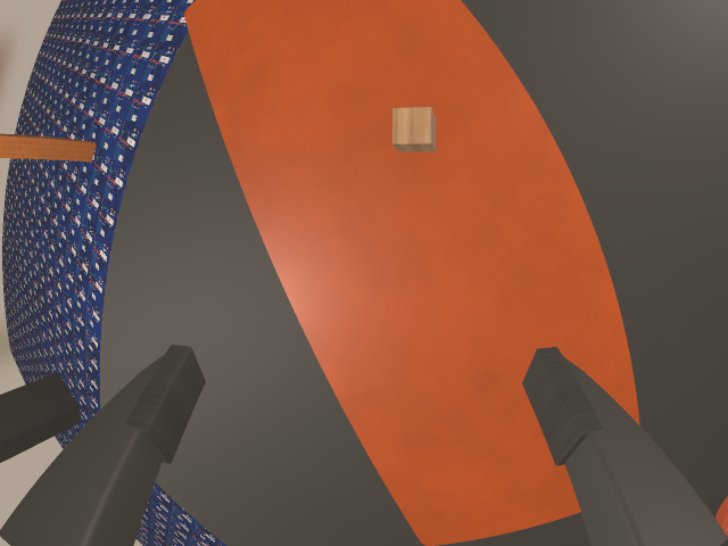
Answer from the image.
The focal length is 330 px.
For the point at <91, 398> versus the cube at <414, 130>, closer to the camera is the cube at <414, 130>.
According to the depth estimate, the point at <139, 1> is 44.9 in from the camera.
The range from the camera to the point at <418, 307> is 8.2 in.
